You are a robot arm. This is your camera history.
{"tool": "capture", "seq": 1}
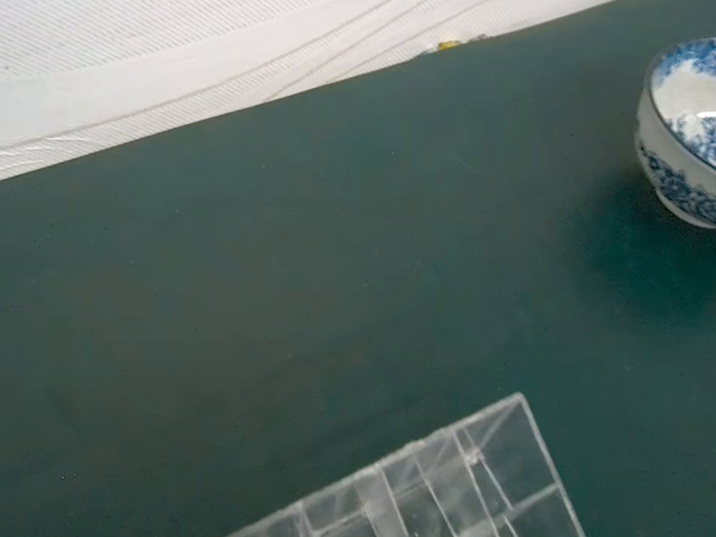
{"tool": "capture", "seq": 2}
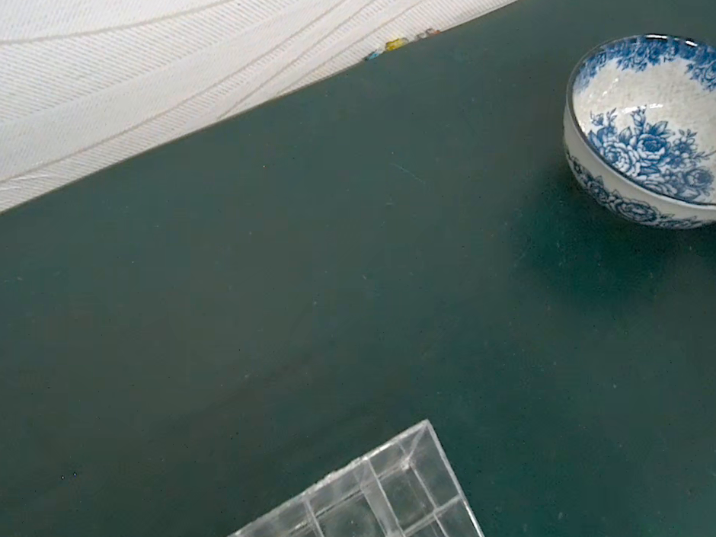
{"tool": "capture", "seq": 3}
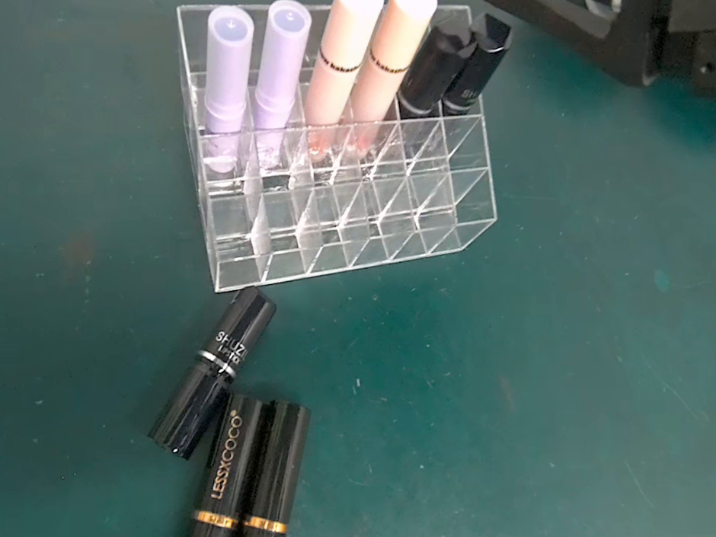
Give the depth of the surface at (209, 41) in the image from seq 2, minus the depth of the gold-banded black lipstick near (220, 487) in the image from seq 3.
11.0 cm
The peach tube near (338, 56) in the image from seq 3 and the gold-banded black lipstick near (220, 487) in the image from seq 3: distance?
16.4 cm
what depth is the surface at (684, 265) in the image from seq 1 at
27.7 cm
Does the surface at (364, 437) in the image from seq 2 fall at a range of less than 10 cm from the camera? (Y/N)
N
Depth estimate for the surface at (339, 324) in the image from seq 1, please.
23.9 cm
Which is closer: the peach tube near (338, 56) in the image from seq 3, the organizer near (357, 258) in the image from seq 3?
the peach tube
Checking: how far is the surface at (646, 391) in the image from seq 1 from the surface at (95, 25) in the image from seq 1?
31.8 cm
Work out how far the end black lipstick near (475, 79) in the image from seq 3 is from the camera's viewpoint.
21.6 cm
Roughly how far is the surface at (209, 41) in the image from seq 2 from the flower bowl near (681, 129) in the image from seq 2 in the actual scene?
27.6 cm
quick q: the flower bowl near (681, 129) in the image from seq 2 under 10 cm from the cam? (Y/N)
N
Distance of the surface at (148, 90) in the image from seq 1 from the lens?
29.8 cm
